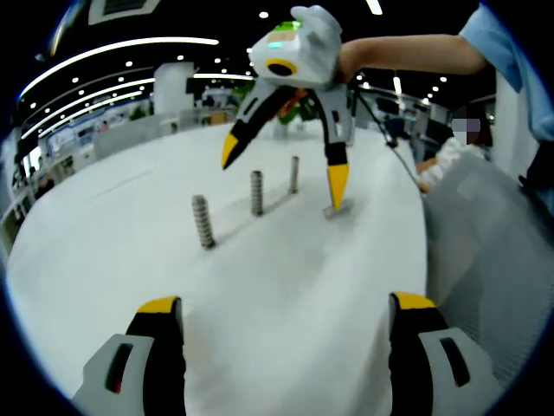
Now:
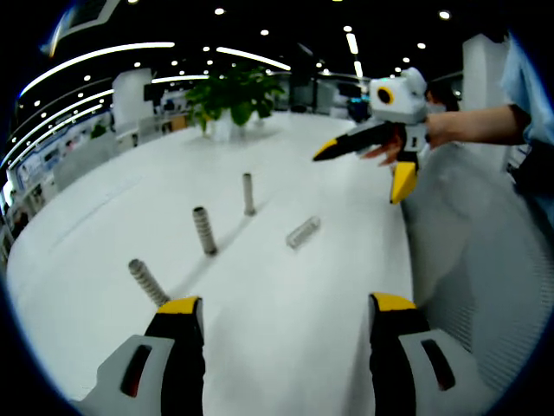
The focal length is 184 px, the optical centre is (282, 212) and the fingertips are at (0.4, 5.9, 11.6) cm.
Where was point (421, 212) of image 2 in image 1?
[442, 229]
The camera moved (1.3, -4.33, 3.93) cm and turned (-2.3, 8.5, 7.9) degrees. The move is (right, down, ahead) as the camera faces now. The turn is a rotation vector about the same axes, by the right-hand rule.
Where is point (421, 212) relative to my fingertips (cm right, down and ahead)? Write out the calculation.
Match in image 1: (442, 229)
Lens distortion: too large to triangulate
Estimated depth ≈ 23.0 cm
Right of the camera ≈ 21.9 cm
Down from the camera ≈ 0.1 cm
Offset = (right, down, depth) - fingertips = (21.9, 0.1, 23.0) - (0.4, 5.9, 11.6) = (21.5, -5.8, 11.4) cm
Between the fingers? no
